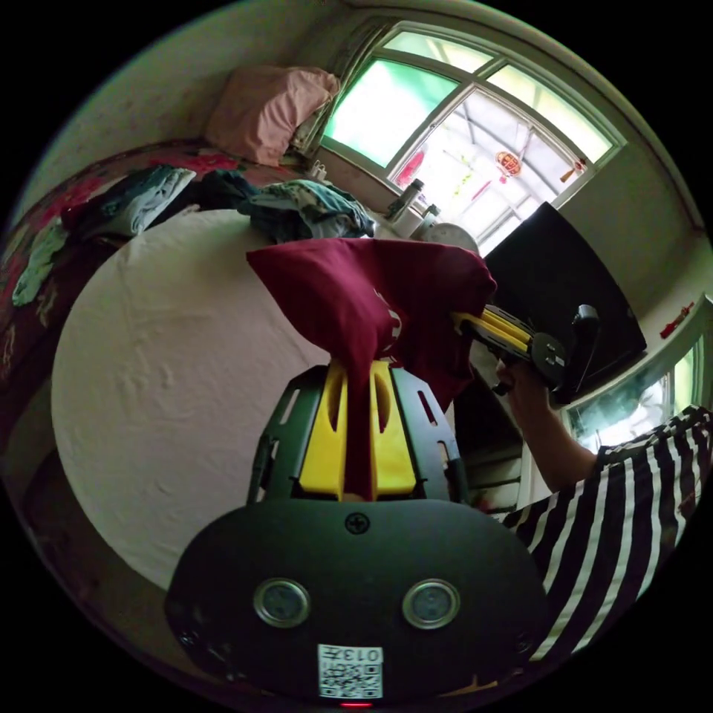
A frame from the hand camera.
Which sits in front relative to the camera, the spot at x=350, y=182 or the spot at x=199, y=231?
The spot at x=199, y=231.

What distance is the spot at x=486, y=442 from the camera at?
About 81.6 cm.

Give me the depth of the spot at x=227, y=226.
About 43.6 cm.

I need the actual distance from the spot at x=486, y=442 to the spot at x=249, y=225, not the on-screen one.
About 123.7 cm.

